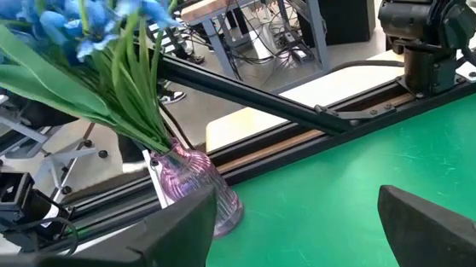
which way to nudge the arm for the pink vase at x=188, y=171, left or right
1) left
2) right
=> 1
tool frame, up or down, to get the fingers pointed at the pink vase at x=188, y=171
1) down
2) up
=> 1
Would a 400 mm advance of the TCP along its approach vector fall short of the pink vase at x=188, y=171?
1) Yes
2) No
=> 2
